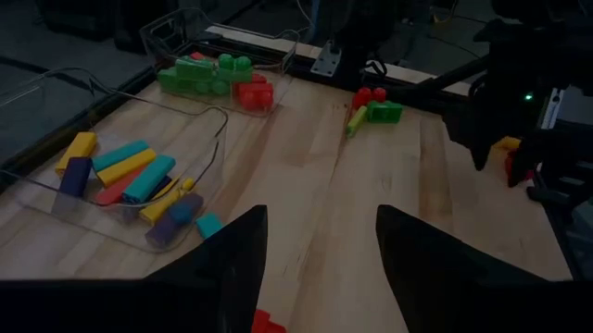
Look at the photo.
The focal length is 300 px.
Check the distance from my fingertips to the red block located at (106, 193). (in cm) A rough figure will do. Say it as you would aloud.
Thirty-five centimetres
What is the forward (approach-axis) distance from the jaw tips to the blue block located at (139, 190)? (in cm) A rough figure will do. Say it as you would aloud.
Twenty-three centimetres
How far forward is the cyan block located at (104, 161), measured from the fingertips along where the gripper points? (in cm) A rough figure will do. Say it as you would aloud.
Twenty-eight centimetres
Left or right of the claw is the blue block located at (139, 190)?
Left
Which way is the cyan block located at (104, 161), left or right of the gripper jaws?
Left
